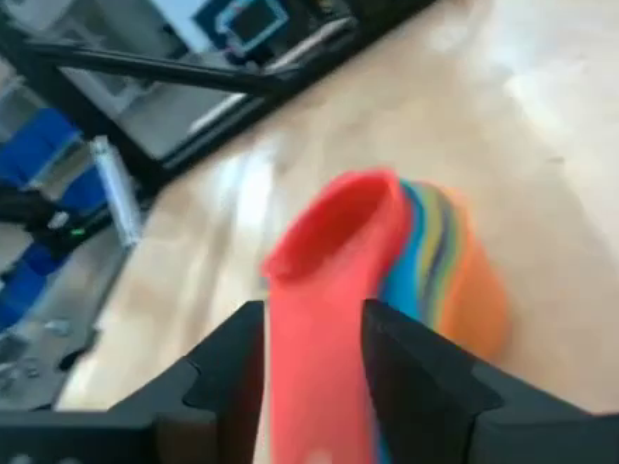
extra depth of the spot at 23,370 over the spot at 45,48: 2.22 metres
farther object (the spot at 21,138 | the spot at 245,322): the spot at 21,138
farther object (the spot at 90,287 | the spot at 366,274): the spot at 90,287
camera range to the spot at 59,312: 3.09 metres
